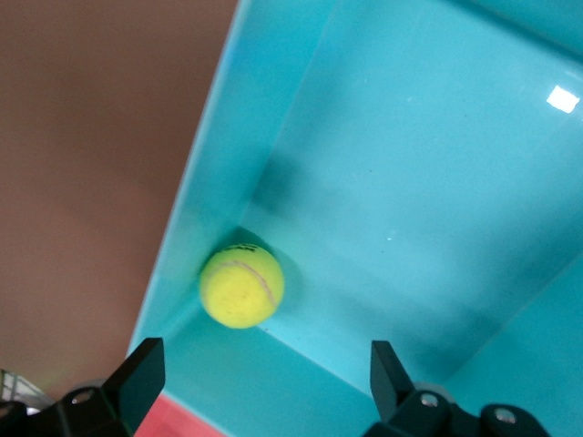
depth to the point at x=534, y=173 (m) = 0.221
further back: the ball located at x=241, y=287 or the point at x=291, y=16 = ball located at x=241, y=287
viewer distance to the point at x=471, y=399 (m) = 0.257
the point at x=333, y=123 z-depth (m) = 0.249
nearer to lens (the point at x=310, y=206 / the point at x=392, y=78) = point at x=392, y=78
the point at x=388, y=166 depth (m) = 0.248
straight-line distance the point at x=534, y=173 to the ball located at x=241, y=287 (m) = 0.211
Distance (the point at x=392, y=78, the point at x=291, y=16) (m) = 0.080
